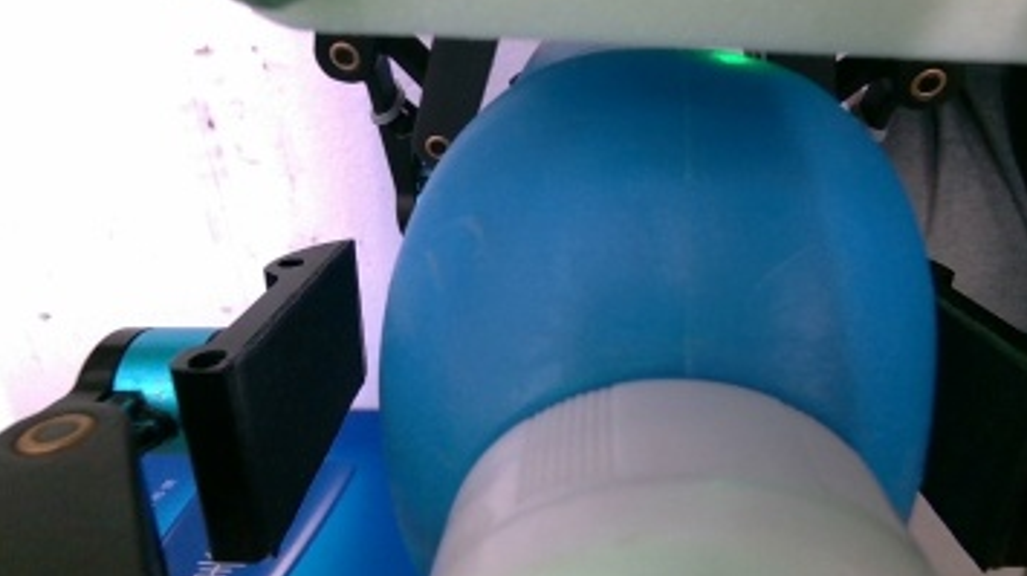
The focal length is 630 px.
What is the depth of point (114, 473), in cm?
5.6
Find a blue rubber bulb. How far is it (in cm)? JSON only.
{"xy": [661, 233], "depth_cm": 6.4}
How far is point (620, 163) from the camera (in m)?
0.07
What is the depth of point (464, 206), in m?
0.07
